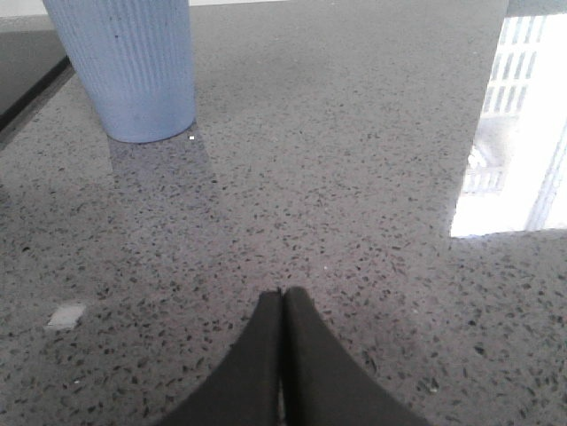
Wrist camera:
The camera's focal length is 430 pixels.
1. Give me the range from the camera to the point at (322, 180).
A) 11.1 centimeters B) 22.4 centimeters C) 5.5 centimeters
B
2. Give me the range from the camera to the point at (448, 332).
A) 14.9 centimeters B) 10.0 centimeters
A
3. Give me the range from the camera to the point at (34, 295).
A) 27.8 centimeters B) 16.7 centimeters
B
